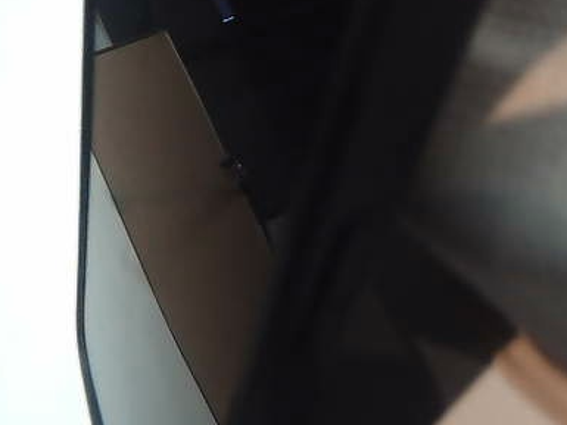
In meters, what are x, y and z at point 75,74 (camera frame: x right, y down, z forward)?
(-0.071, -0.048, 0.229)

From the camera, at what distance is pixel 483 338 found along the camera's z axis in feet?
0.342

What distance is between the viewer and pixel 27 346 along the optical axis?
0.212m

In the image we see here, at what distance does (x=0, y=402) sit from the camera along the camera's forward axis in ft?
0.715

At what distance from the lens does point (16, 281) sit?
228 mm

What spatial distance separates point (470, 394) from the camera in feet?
0.342

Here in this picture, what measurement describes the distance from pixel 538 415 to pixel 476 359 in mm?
12

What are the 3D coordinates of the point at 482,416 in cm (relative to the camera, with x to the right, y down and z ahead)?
(3.0, 3.1, 10.3)

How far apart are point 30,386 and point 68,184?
6.4 cm

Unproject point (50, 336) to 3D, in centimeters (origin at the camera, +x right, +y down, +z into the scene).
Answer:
(-7.1, 3.8, 20.3)

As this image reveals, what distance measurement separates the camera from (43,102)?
24.4 centimetres

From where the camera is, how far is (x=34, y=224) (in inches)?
8.96

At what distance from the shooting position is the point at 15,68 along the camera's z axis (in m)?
0.270

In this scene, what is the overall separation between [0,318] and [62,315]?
44mm

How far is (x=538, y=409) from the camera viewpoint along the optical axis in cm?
9.7
